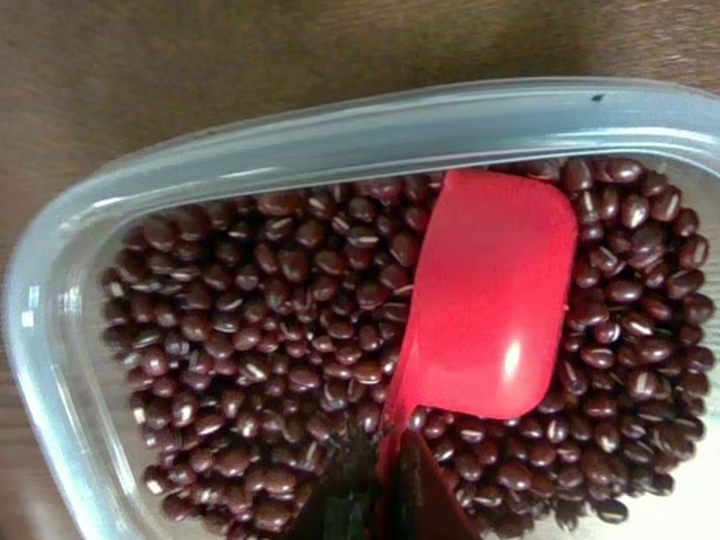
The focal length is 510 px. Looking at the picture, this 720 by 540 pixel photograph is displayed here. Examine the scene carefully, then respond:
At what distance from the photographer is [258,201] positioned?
112mm

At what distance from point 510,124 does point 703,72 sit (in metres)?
0.090

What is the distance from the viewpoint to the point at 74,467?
119 millimetres

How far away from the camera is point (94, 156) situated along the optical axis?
0.587 ft

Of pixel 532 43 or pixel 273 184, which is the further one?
pixel 532 43

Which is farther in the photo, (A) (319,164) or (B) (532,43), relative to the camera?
(B) (532,43)

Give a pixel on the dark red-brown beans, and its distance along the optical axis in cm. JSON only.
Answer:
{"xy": [270, 349], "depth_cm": 12.4}

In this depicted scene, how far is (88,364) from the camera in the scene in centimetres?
11.8

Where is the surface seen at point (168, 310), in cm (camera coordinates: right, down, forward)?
(-4.4, 0.9, 11.9)

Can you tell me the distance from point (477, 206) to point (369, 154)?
2.5 centimetres

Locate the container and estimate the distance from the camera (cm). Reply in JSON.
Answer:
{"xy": [66, 286], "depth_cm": 10.8}

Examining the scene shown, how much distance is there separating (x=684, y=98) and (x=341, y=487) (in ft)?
0.243

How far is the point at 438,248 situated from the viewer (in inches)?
3.89

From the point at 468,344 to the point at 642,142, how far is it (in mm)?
46

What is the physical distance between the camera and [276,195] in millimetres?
110

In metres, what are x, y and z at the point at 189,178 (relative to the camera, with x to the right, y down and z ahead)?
(-0.031, -0.017, 0.095)

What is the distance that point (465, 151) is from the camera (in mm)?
83

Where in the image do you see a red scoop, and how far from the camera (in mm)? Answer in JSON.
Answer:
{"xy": [482, 294], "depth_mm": 96}

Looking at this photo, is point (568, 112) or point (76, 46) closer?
point (568, 112)

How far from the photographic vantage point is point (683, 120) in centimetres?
7.1
